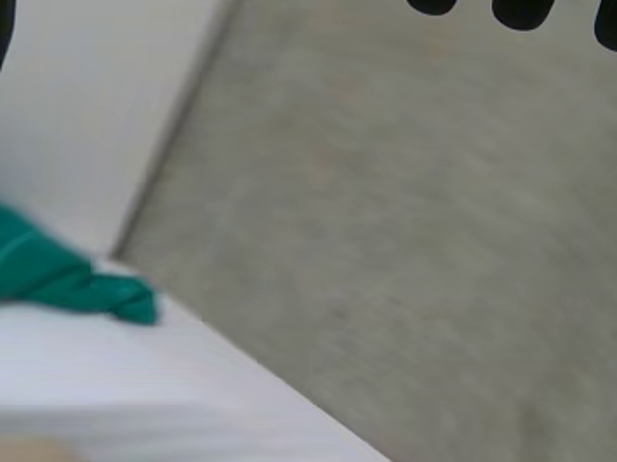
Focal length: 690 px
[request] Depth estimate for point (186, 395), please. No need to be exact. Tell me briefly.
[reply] Depth: 60 centimetres.
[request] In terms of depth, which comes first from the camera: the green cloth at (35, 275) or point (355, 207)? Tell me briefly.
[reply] Should be the green cloth at (35, 275).
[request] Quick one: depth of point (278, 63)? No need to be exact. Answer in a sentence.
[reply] That's 87 centimetres.
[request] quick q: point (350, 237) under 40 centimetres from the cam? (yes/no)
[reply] no
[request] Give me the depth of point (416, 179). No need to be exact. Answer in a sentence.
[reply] The camera is 73 centimetres from point (416, 179).
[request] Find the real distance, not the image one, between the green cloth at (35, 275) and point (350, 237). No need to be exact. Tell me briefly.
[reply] Looks like 33 centimetres.
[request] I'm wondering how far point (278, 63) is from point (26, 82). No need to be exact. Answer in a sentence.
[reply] They're about 30 centimetres apart.
